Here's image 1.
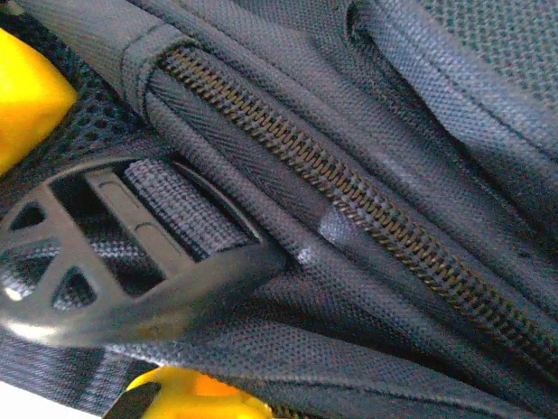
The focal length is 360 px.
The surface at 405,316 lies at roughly 7.9 cm from the camera.
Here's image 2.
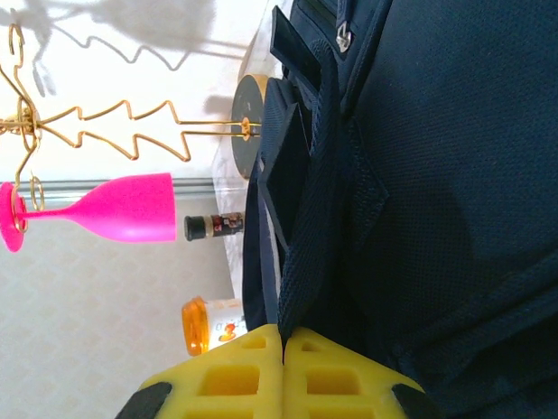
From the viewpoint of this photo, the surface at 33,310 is 63.9 cm away.
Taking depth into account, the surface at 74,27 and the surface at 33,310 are 49.2 cm apart.
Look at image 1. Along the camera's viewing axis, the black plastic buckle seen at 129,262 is 7.1 cm out.
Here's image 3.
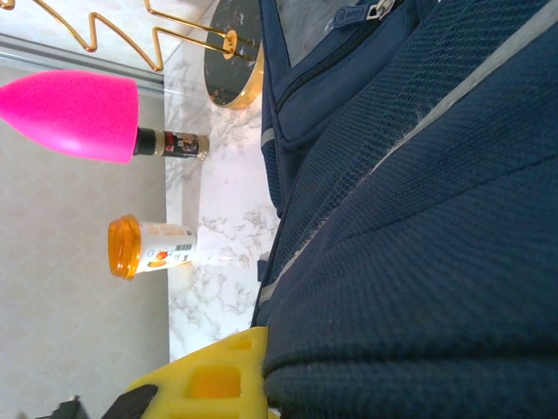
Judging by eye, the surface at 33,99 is 29.3 cm from the camera.
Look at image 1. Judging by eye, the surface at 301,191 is 8.5 cm from the camera.
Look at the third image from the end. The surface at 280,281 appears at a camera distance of 8.1 cm.
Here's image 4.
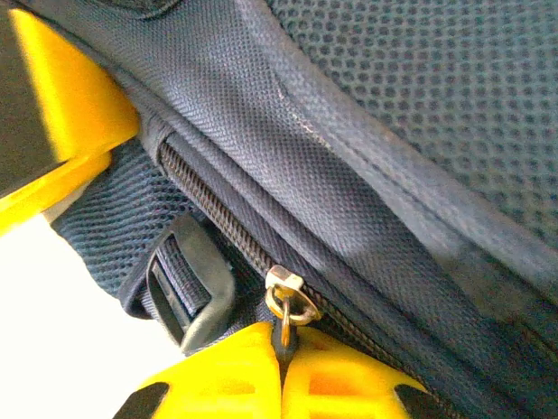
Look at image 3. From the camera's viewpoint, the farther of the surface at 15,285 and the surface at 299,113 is the surface at 15,285.
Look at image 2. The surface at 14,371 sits 59.2 cm from the camera.
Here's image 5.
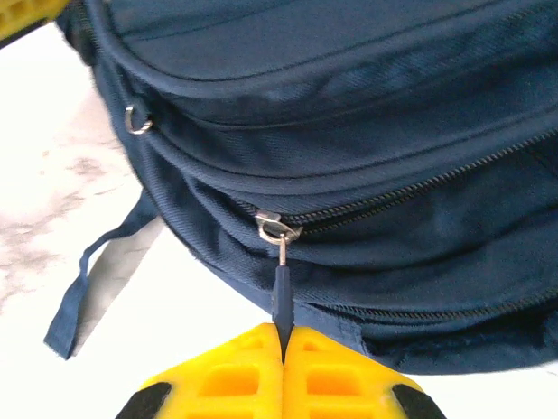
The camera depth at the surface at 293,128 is 12.3 cm.
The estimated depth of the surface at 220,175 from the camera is 12.0 cm.
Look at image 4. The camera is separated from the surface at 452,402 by 7.5 cm.
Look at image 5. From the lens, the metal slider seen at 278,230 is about 12.3 cm away.
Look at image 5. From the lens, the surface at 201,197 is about 12.8 cm away.
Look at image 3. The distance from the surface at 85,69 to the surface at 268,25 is 52.8 cm.
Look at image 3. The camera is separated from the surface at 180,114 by 62.1 cm.
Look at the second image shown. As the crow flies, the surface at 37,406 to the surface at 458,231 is 73.1 cm.
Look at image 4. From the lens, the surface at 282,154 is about 8.5 cm away.
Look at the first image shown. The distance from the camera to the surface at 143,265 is 7.1 cm.
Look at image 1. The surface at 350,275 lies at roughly 8.0 cm from the camera.
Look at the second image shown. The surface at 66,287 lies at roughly 67.4 cm from the camera.
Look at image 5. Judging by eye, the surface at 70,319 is 23.8 cm from the camera.
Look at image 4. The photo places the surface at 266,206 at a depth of 9.0 cm.
